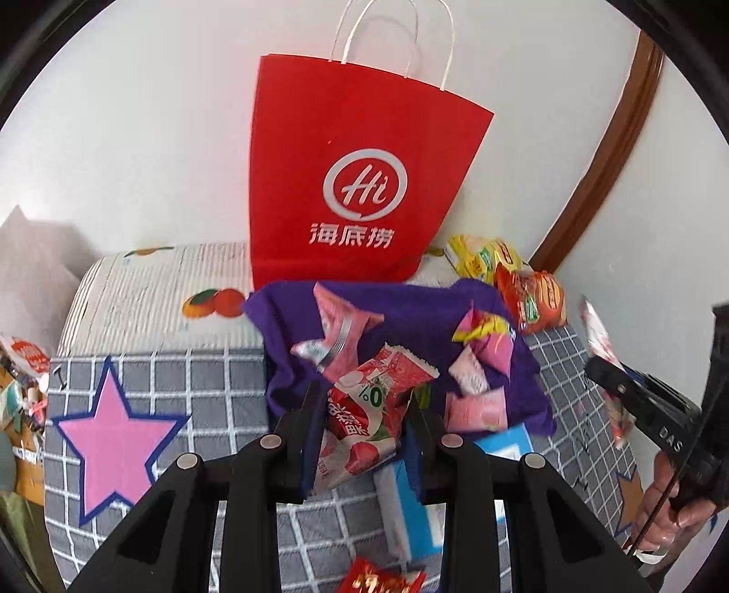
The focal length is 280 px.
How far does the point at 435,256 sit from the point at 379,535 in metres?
0.441

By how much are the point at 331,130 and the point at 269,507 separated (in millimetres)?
250

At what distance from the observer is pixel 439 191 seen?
0.279m

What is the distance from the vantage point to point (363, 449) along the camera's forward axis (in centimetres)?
9.5

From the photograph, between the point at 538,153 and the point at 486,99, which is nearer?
the point at 486,99

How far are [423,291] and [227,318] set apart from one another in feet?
0.823

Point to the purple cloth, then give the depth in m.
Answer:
[410,306], 0.364 m

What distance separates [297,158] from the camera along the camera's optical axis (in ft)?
0.708

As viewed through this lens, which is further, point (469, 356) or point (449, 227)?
point (449, 227)

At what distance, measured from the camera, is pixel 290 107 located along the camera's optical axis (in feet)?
0.570

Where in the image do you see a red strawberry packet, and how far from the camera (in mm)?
(372, 406), 107 mm

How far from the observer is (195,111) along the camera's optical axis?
221 mm

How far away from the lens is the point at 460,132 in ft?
0.723

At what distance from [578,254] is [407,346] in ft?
1.919

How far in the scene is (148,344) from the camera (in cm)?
25.1

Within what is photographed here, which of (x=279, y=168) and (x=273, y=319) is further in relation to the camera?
(x=273, y=319)

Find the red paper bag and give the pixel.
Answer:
(360,183)

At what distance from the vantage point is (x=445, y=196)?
0.287m

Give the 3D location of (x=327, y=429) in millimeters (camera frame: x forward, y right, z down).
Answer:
(106, -13, 45)

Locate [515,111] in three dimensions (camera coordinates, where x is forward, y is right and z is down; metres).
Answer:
(0.312, 0.255, -0.334)
